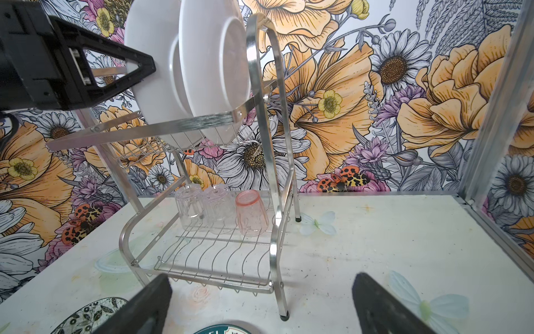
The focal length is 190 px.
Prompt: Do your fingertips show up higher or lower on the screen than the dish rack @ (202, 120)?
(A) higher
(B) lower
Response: (B)

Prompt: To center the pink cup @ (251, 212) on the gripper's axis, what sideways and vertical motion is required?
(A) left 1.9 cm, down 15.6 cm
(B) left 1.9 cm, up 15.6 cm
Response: (A)

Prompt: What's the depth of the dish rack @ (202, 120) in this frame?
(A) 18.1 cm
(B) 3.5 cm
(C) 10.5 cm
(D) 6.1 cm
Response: (A)

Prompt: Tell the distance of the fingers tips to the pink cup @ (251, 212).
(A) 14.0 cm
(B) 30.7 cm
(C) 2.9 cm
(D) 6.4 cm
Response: (B)

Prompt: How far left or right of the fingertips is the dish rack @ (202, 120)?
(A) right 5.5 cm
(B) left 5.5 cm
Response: (B)

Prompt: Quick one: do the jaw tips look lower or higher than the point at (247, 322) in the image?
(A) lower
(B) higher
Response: (B)

